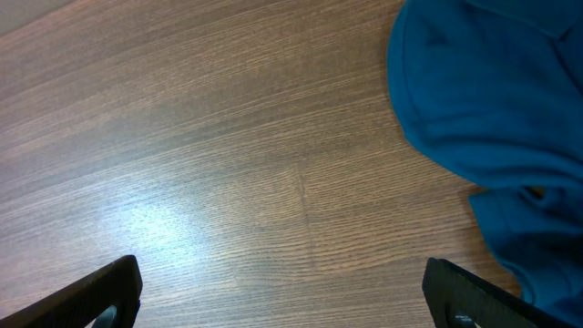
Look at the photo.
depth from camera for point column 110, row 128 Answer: Depth: 32.9 cm.
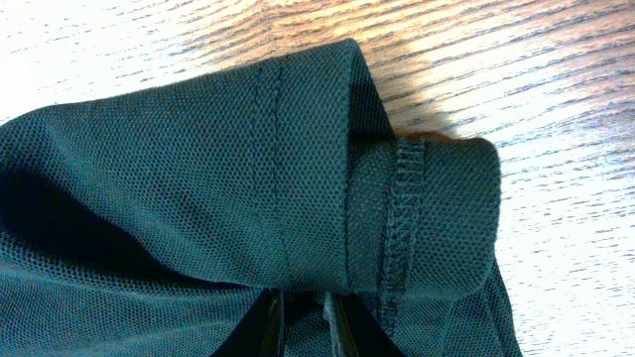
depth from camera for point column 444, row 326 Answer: Depth: 9.2 cm.
